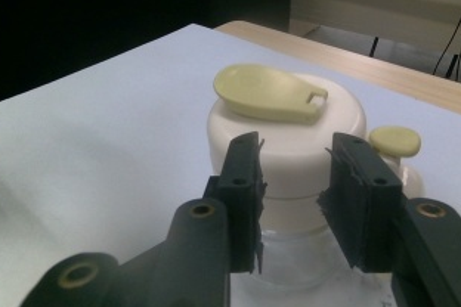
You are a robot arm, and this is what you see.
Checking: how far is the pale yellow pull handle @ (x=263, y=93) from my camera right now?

151 mm

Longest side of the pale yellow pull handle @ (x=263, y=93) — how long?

49 mm

